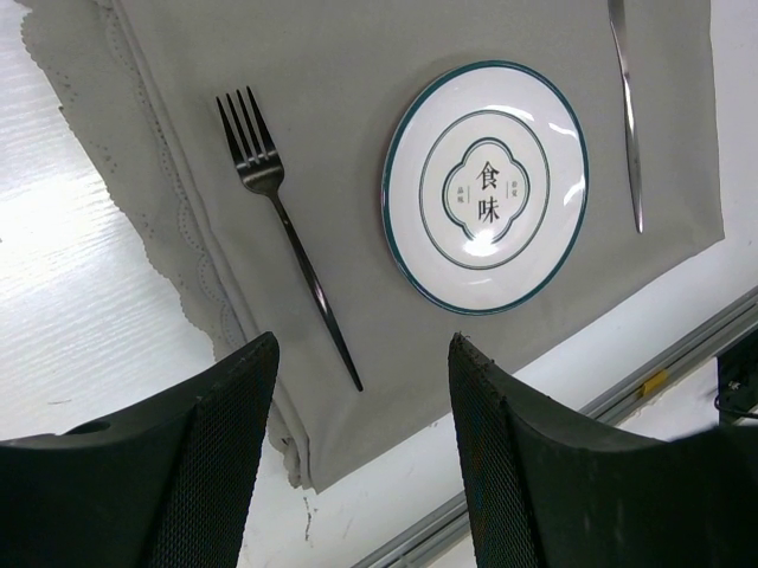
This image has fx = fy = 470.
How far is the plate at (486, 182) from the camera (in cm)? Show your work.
True size ≈ 18.0 cm
Edges: (473, 314), (496, 61)
Size in the image = sqrt((496 - 473)^2 + (314 - 61)^2) = 254 px
Distance = focal length * true size / size in the image = 470 * 18.0 / 254 = 33.3 cm
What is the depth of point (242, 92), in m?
0.266
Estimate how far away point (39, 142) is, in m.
0.240
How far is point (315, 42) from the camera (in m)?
0.278
